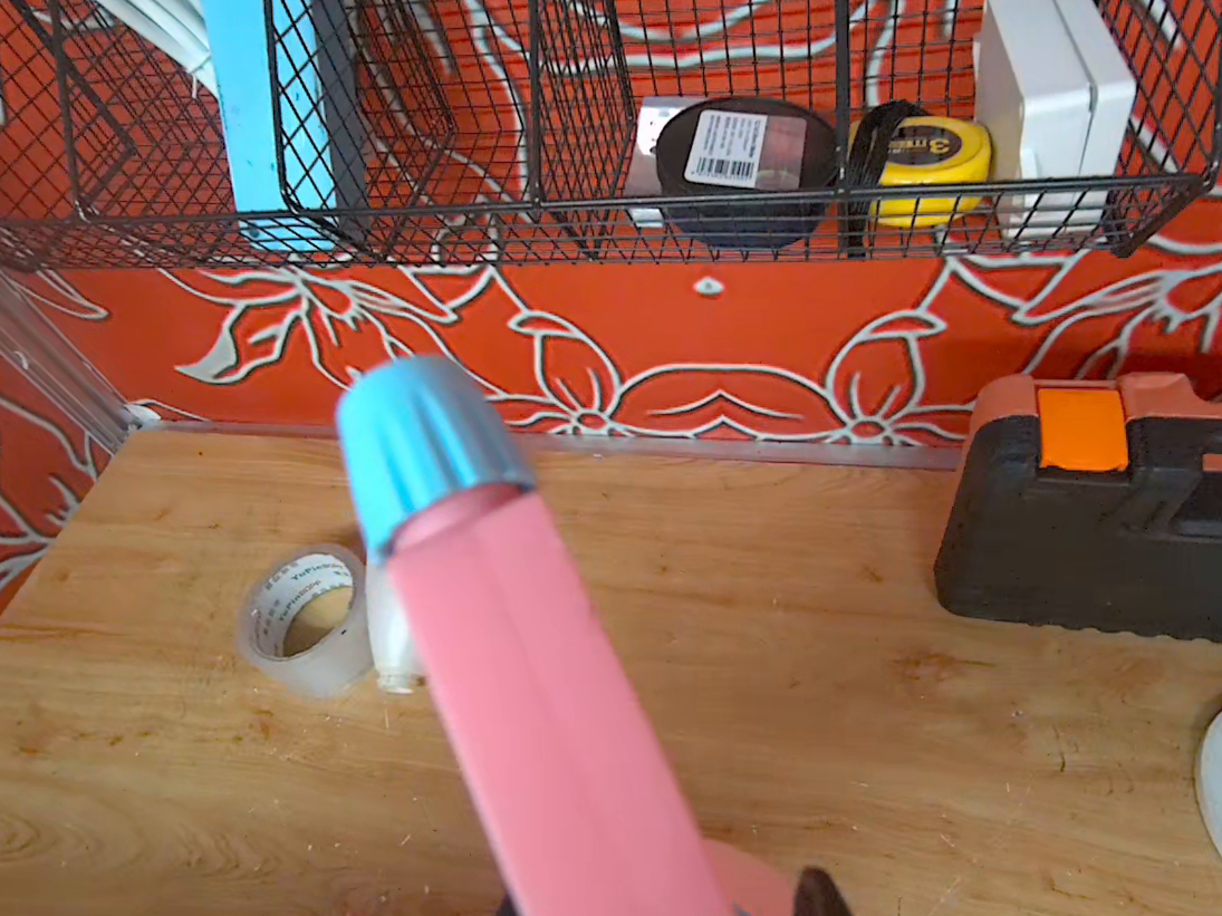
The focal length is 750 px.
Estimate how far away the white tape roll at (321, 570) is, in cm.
52.3
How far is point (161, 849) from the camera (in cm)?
49.0
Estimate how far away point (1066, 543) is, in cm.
37.5
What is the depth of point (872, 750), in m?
0.456
